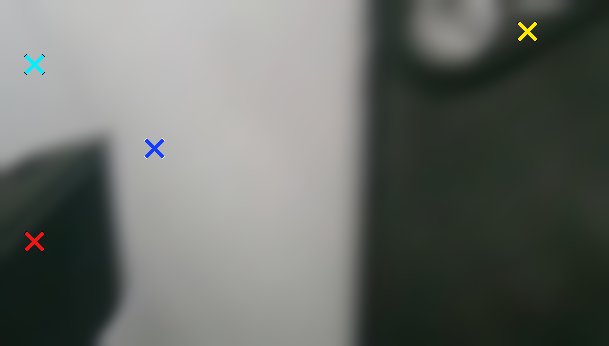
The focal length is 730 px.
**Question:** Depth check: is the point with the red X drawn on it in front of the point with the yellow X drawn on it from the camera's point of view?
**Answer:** Yes.

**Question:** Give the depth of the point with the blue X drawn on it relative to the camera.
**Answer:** 6.4 in.

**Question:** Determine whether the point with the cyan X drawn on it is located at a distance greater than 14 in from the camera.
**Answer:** No.

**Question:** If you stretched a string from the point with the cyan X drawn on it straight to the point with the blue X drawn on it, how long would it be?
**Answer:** 1.4 in.

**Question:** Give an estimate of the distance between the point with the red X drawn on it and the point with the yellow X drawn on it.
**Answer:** 4.1 in.

